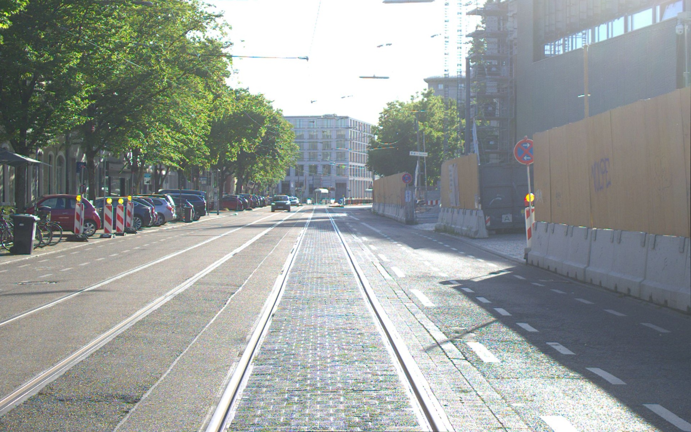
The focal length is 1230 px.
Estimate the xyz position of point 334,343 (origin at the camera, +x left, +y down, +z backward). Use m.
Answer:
(0.09, 1.34, -12.59)

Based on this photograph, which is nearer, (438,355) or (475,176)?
(438,355)

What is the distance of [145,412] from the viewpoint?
28.1 feet

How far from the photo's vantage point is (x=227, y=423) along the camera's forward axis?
8352mm

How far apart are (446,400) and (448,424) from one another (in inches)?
41.5

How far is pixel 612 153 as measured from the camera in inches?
852

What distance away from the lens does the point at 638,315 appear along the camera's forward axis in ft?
53.9

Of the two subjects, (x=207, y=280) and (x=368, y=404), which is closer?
(x=368, y=404)

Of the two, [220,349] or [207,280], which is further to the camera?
[207,280]

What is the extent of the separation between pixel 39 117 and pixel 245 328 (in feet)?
92.0

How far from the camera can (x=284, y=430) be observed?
8.00m

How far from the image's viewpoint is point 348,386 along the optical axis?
978 cm

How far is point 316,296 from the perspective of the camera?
745 inches

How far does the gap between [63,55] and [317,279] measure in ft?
53.4

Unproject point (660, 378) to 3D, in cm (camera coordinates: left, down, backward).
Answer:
(-271, 141, -1053)

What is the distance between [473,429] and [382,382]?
204 centimetres

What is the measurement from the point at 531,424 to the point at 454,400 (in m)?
0.92

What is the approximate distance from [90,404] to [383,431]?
2.25 m

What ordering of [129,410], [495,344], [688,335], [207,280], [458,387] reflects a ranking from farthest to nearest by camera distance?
[207,280]
[688,335]
[495,344]
[458,387]
[129,410]

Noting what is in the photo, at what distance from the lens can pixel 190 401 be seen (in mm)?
9097

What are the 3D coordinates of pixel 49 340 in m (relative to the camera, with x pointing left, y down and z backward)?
(3.00, 1.31, -12.59)

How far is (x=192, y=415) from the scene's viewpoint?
848 centimetres

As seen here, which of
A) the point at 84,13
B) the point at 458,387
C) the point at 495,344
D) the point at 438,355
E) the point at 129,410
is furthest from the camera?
the point at 84,13
